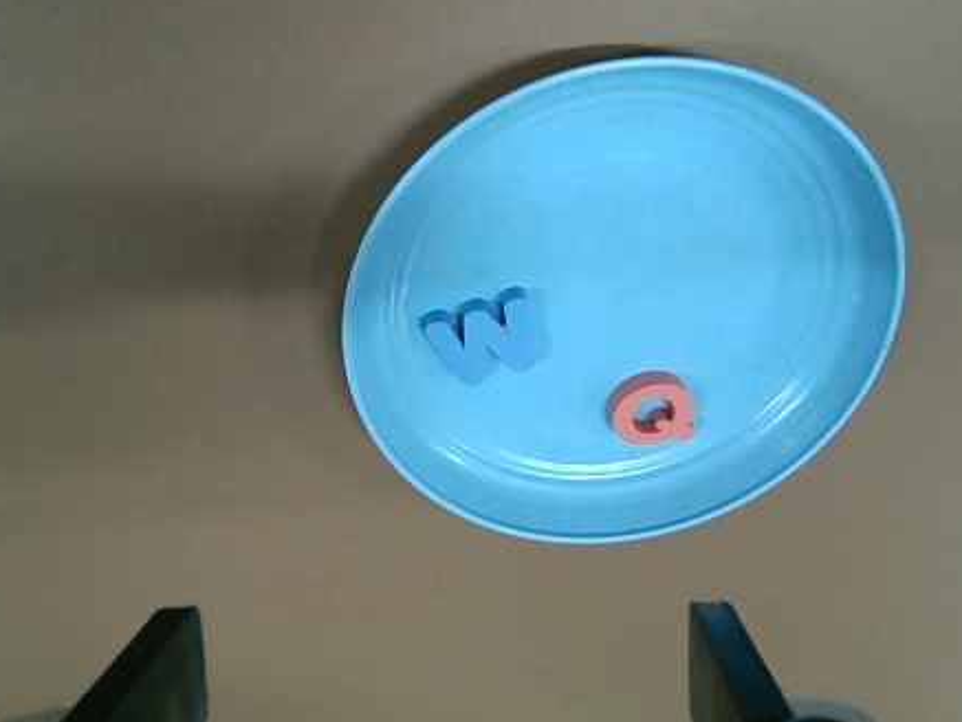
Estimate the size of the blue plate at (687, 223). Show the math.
Real size ~ 19.3 cm
Edge pixels: (367, 428), (879, 172)
Size in the image = sqrt((879 - 367)**2 + (428 - 172)**2) = 572 px
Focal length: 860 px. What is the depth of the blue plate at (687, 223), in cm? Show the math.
Depth = focal length * real size / size in the image = 860 * 19.3 / 572 = 29.0 cm
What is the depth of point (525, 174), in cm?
28.4
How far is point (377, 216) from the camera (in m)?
0.262
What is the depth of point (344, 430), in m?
0.335
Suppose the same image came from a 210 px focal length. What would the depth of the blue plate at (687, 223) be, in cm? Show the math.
Depth = focal length * real size / size in the image = 210 * 19.3 / 572 = 7.1 cm
